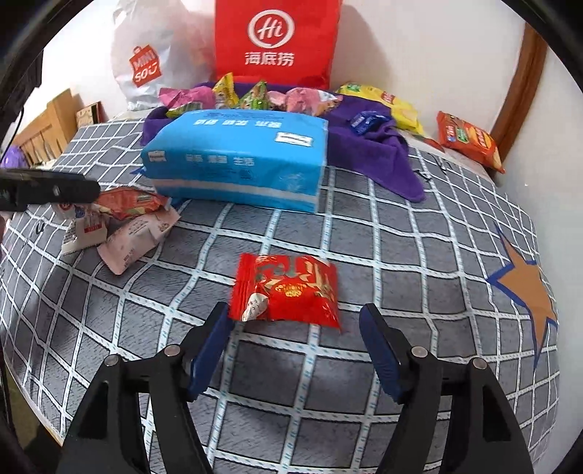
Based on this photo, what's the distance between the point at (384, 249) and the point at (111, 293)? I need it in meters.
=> 0.213 meters
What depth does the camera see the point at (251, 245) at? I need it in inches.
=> 6.4 inches
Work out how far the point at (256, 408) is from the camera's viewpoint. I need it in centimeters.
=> 10.0 centimeters
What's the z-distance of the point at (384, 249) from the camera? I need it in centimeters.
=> 17.3 centimeters
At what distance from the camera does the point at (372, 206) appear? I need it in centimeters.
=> 20.2 centimeters
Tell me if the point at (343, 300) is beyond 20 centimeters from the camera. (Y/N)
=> N
